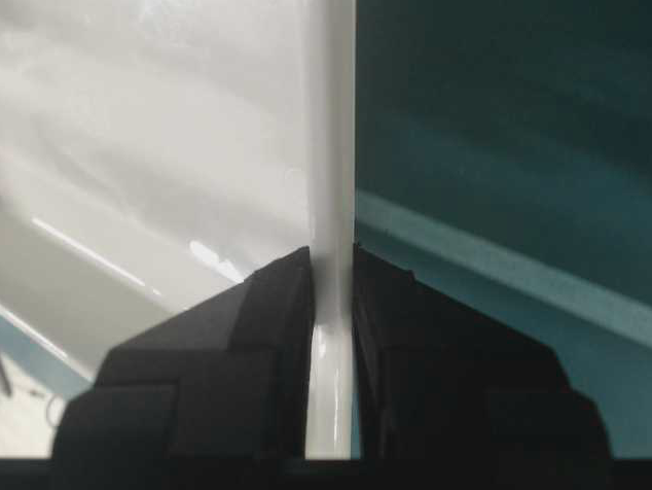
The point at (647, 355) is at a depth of 0.187 meters.
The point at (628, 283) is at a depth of 0.180 meters.
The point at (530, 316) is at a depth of 0.204 meters.
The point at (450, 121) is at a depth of 0.190 meters.
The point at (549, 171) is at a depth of 0.179 meters.
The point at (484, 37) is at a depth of 0.174 meters.
